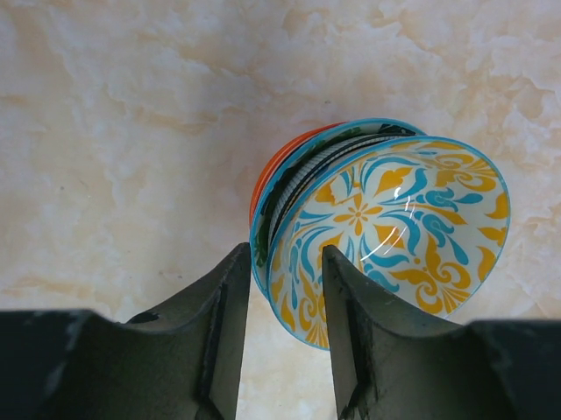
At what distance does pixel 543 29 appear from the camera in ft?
0.878

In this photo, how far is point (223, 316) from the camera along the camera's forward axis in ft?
0.289

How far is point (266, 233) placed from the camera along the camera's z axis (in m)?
0.157

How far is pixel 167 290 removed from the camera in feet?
0.871

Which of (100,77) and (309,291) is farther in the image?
(100,77)

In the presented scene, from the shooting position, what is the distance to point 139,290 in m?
0.263

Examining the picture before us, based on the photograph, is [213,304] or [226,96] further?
[226,96]

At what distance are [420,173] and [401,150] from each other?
43 mm

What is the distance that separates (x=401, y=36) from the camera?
0.254 m

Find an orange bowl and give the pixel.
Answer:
(266, 173)

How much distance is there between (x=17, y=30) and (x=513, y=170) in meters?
0.382

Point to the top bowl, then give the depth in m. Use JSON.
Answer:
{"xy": [394, 218], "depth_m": 0.200}

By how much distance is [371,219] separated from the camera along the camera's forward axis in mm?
200

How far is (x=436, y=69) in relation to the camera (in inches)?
10.32

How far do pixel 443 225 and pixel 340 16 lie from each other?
16.7 centimetres

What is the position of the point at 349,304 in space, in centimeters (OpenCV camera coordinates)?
(1.6, 2.4, 8.7)

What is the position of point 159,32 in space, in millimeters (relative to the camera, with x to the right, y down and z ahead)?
(-86, -122, 233)

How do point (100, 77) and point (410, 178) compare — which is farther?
point (100, 77)

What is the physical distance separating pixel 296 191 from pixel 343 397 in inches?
3.00
